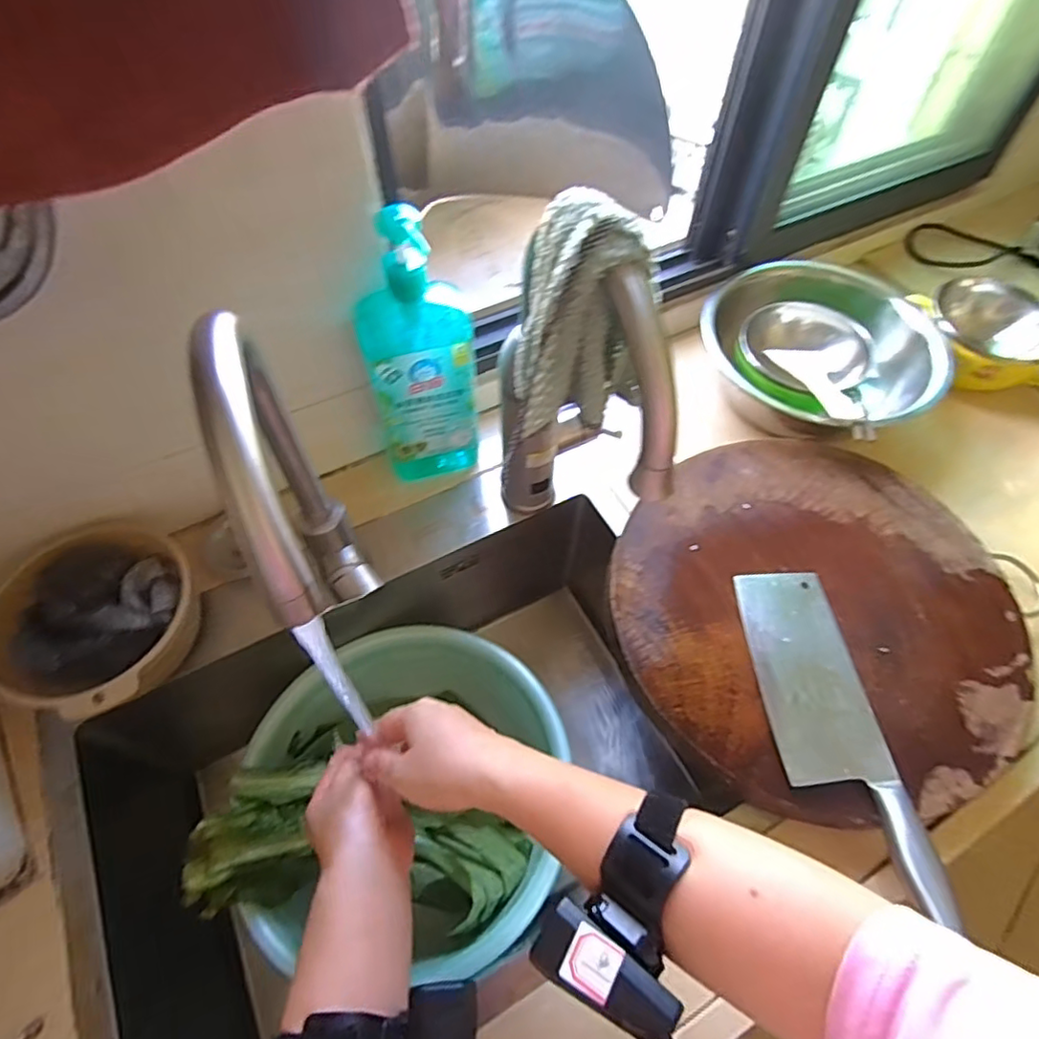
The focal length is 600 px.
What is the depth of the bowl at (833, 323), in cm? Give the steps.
Edge pixels: (705, 348), (951, 348)
Real size ≈ 27.9 cm
Apparent size = 951 - 705 = 246 px
Distance = focal length * real size / apparent size = 600 * 27.9 / 246 = 68.0 cm
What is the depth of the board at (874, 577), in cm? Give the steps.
Edge pixels: (617, 633), (1030, 636)
Real size ≈ 38.2 cm
Apparent size = sqrt((1030 - 617)^2 + (636 - 633)^2) = 413 px
Distance = focal length * real size / apparent size = 600 * 38.2 / 413 = 55.5 cm
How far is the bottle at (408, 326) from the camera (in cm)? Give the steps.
Edge pixels: (384, 205), (456, 472)
Real size ≈ 26.0 cm
Apparent size = sqrt((456 - 384)^2 + (472 - 205)^2) = 277 px
Distance = focal length * real size / apparent size = 600 * 26.0 / 277 = 56.3 cm
